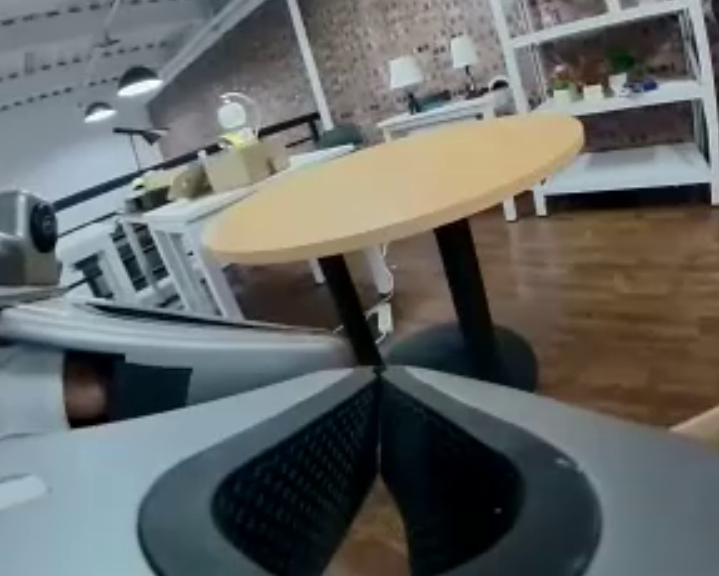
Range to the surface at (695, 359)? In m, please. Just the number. 0.893
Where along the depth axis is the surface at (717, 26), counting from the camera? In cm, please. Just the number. 122.8
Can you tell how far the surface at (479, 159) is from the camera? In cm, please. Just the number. 70.0
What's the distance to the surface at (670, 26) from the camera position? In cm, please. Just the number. 140.1
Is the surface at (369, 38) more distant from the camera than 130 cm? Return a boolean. True
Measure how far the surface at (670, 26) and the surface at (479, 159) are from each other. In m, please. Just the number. 2.060
